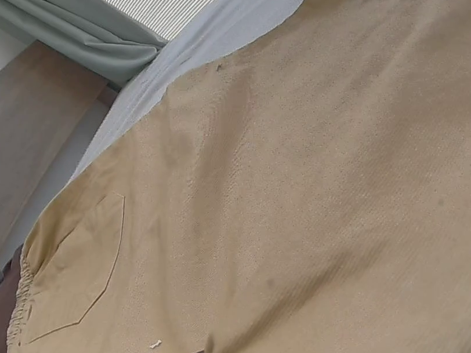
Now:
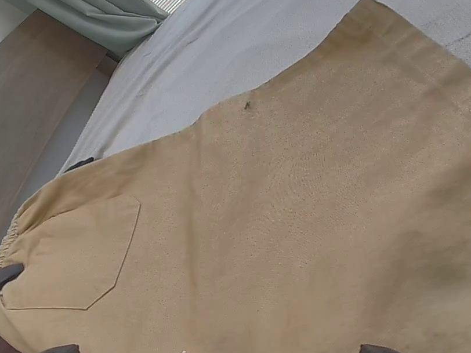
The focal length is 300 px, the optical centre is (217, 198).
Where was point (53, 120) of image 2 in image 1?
[50, 152]
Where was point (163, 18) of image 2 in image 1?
[163, 45]
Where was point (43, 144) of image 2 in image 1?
[39, 177]
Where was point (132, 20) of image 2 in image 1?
[131, 49]
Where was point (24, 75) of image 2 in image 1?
[22, 105]
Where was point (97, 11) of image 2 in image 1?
[95, 40]
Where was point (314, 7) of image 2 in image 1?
out of view
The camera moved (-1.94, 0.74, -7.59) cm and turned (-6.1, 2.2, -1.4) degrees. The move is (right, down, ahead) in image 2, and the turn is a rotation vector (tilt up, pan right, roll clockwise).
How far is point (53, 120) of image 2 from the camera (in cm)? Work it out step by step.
Same point in image 1: (50, 152)
Lens distortion: too large to triangulate
Depth: about 104.3 cm
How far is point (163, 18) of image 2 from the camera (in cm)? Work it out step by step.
Same point in image 1: (163, 45)
Lens distortion: too large to triangulate
Depth: about 114.1 cm
